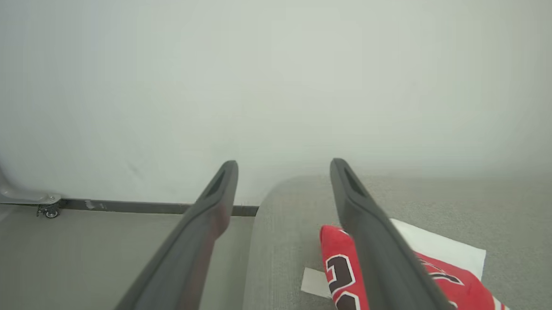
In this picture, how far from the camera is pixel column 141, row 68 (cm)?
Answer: 59.1 cm
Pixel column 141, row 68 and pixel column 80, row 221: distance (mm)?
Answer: 584 mm
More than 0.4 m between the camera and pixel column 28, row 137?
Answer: yes
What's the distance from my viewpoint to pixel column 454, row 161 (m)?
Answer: 0.689 m
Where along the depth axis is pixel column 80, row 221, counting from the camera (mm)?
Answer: 761 mm
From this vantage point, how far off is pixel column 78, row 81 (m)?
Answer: 0.609 m
